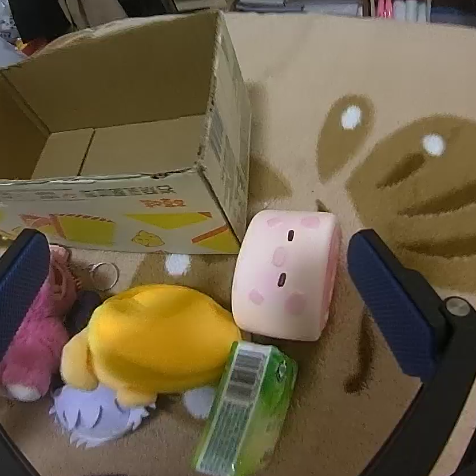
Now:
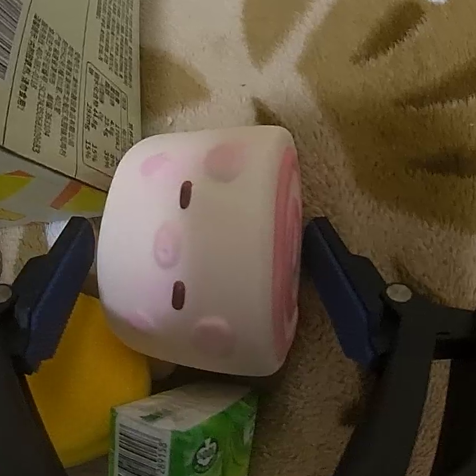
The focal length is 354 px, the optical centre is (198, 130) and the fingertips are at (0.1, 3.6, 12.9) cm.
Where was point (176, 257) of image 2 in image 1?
[284, 262]
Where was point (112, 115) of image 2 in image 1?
[241, 195]
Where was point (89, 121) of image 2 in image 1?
[235, 195]
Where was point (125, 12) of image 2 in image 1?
[246, 131]
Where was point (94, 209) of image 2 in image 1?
[216, 248]
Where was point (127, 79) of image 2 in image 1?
[245, 175]
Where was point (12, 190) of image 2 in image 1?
[184, 224]
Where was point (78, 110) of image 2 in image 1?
[233, 188]
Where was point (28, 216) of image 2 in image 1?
[164, 245]
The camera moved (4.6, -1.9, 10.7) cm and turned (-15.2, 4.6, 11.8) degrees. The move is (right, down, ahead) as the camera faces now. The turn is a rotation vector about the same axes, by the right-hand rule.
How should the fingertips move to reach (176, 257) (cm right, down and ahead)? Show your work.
In image 1: (284, 262)
Lens distortion: too large to triangulate
Depth ~ 8.3 cm
Right of the camera = (x - centre x) * depth / focal length = (176 - 198) * 8.3 / 354 = -0.5 cm
Down from the camera = (y - centre y) * depth / focal length = (257 - 130) * 8.3 / 354 = 3.0 cm
Offset = (right, down, depth) - fingertips = (-0.5, 3.0, 8.3) - (0.1, 3.6, 12.9) = (-0.6, -0.6, -4.6) cm
Between the fingers? maybe
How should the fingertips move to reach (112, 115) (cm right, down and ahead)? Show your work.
In image 1: (241, 195)
Lens distortion: small
Without the rotation = (241, 195) rotated by (15.2, -4.6, -11.8) degrees = (215, 94)
Parallax in x = 215 - 112 = 103 px
Pixels from centre = 215 - 198 = 17 px
Depth = (focal length * move right - pixels from centre * move ahead) / parallax = (354 * 4.6 - 17 * 10.7) / 103 = (1628.4 - 181.9) / 103 = 1446.5 / 103 = 14.0 cm
Right of the camera = (x - centre x) * depth / focal length = (112 - 198) * 14.0 / 354 = -3.4 cm
Down from the camera = (y - centre y) * depth / focal length = (115 - 130) * 14.0 / 354 = -0.6 cm
Offset = (right, down, depth) - fingertips = (-3.4, -0.6, 14.0) - (0.1, 3.6, 12.9) = (-3.5, -4.2, 1.1) cm
Between the fingers? no
